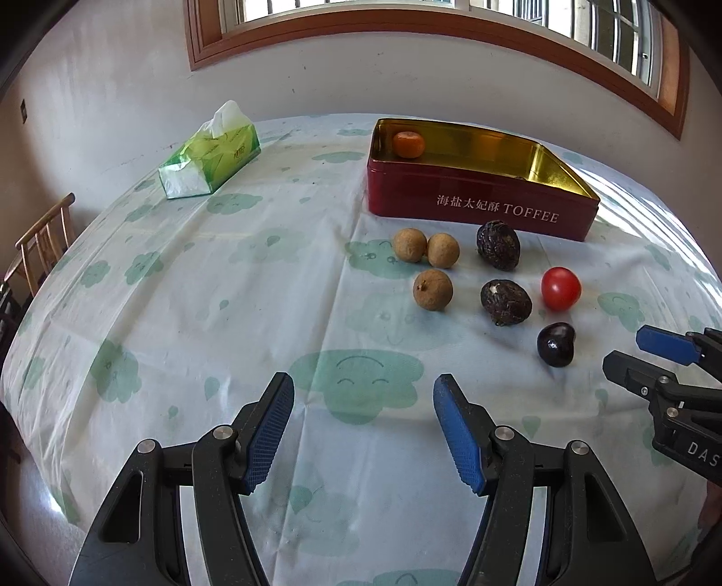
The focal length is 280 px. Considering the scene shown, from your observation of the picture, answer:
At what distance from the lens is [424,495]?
0.334ft

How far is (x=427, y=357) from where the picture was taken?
14.8 centimetres

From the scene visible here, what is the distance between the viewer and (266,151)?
372 millimetres

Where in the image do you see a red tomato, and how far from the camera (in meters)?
[561, 289], 0.150 meters

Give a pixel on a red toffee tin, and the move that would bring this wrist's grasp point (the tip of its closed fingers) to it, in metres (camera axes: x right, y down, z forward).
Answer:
[479,205], offset (0.100, -0.120, 0.083)

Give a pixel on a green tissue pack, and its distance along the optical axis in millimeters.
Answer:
(210, 156), 269 millimeters

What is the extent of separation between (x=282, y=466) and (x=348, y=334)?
0.082m

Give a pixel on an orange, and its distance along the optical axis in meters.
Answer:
[409,144], 0.305 meters

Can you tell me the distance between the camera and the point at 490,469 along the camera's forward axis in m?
0.062

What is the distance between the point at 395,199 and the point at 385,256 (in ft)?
0.191

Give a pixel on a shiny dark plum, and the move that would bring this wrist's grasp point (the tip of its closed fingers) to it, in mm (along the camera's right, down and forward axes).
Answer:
[556,345], offset (110, -12, -2)

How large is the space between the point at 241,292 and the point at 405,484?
0.519 feet

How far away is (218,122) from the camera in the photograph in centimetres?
26.6

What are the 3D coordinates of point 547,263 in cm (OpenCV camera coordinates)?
(15.5, -3.5, 19.5)

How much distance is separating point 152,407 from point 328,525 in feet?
0.403

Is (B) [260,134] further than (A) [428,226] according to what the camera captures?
Yes

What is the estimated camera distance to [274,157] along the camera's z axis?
35.0 cm

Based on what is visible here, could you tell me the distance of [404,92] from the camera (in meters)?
0.534

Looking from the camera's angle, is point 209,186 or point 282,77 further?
point 282,77

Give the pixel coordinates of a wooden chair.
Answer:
(43, 244)

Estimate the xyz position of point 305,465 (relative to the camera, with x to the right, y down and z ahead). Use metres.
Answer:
(-0.027, 0.075, 0.112)

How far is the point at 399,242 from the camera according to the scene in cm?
18.5

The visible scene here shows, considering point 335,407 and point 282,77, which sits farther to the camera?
point 282,77
